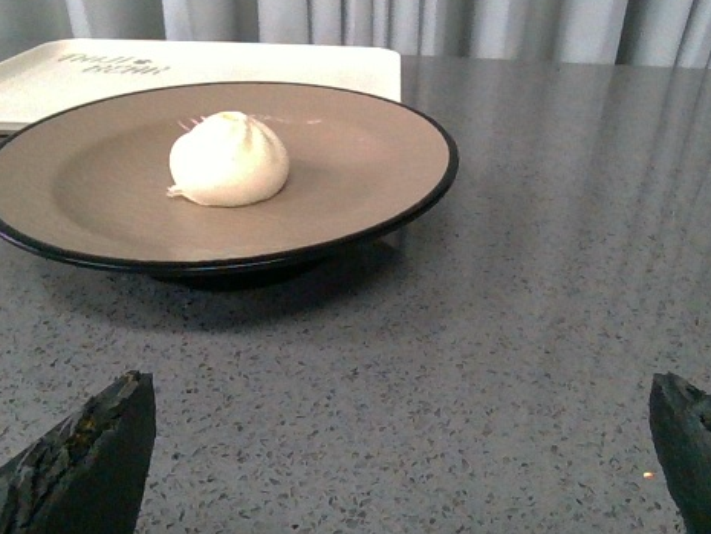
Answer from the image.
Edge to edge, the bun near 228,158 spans 5.8 centimetres.
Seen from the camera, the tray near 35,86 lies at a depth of 55.5 centimetres.
